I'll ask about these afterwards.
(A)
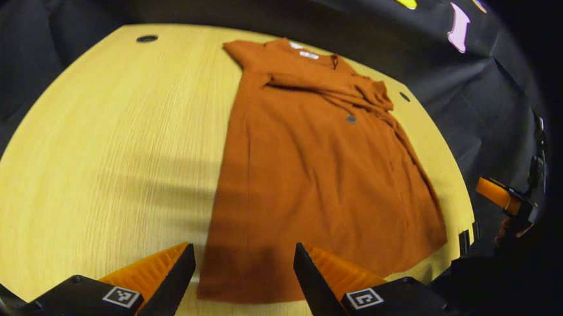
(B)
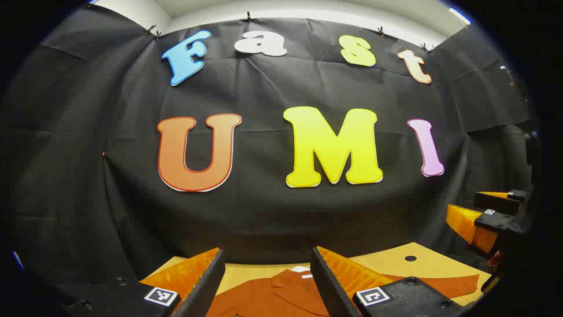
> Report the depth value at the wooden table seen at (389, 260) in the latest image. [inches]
19.1 in.
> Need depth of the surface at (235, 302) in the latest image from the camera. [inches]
That's 12.0 in.
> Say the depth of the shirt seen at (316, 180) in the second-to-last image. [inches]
Approximately 9.5 in.
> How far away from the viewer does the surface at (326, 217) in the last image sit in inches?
The depth is 20.9 in.
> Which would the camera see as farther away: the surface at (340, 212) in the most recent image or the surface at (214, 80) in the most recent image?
Probably the surface at (214, 80) in the most recent image.
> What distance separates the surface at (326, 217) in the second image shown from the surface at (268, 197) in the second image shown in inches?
7.4 in or so.
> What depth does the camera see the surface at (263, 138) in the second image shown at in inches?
Close to 22.4 in.
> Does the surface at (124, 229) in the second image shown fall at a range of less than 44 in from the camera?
yep
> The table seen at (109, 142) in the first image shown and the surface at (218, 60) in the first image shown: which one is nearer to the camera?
Should be the table seen at (109, 142) in the first image shown.
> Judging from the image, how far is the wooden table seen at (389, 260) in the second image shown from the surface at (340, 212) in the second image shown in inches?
That's roughly 12.2 in.
